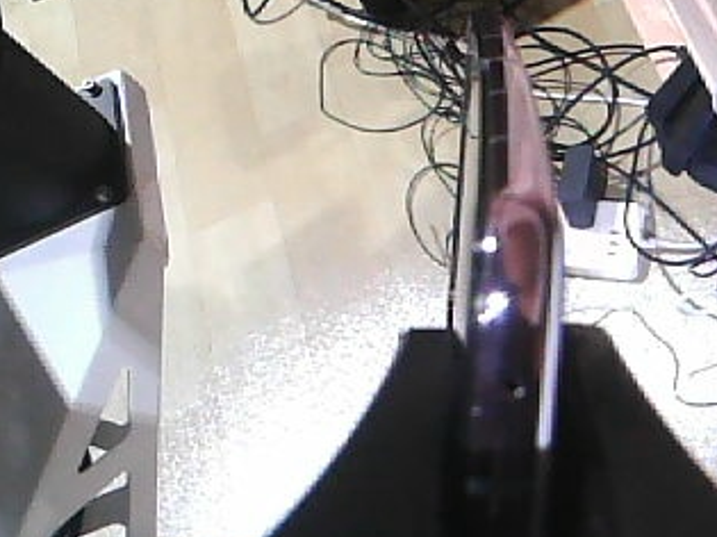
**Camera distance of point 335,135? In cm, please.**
I'd estimate 152.5 cm.

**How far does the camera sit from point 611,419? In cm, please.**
9.5 cm.

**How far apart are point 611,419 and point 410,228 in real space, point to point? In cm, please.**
It comes to 132.1 cm.

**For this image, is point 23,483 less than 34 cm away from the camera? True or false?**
false

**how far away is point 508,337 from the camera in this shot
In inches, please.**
About 3.8 in from the camera.

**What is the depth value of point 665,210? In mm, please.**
That's 1271 mm.

